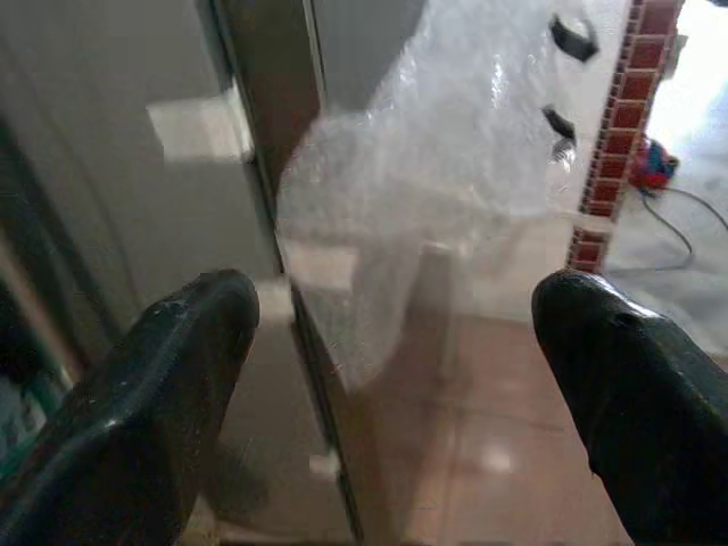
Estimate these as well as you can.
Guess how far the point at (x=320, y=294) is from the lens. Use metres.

Approximately 0.330 metres.

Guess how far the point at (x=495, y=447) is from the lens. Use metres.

Approximately 0.941 metres.

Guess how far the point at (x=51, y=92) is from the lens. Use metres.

Approximately 0.294 metres.

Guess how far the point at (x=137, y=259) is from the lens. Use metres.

Approximately 0.372 metres.

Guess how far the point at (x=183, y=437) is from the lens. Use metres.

Approximately 0.067 metres.

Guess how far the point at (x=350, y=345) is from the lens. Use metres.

Approximately 0.358 metres.

